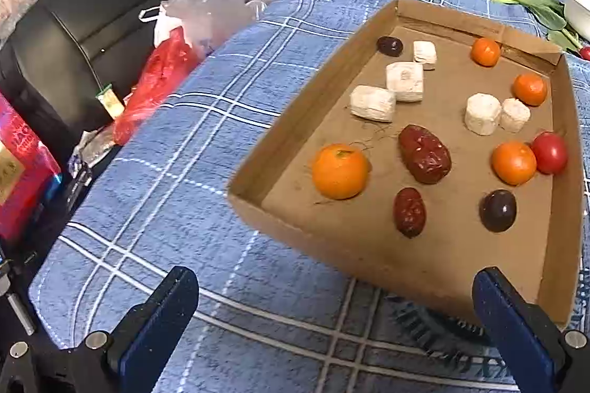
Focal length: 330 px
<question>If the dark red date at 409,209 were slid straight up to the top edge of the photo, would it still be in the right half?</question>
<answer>yes</answer>
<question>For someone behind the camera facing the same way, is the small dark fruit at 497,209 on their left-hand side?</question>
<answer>no</answer>
